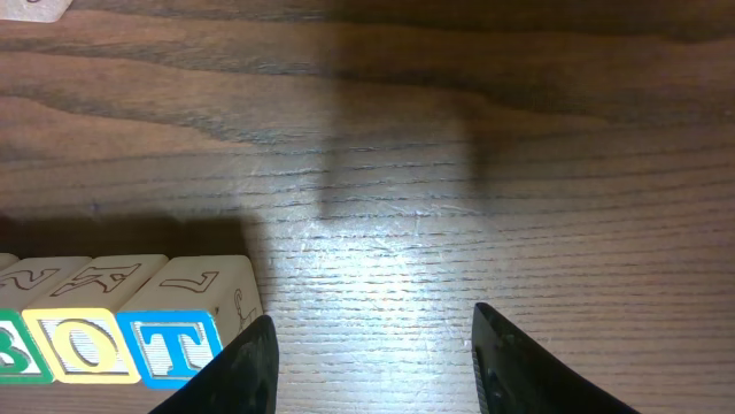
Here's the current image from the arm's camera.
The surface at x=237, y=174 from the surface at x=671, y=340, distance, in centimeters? I get 15.8 cm.
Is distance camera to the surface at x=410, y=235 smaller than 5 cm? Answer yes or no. No.
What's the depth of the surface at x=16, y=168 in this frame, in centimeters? Approximately 12.5 cm.
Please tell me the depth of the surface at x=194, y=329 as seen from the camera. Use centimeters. The camera is 10.5 cm from the surface at x=194, y=329.
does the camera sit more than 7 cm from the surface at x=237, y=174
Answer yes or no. Yes.
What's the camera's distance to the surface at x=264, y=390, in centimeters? Maybe 8.4 cm.
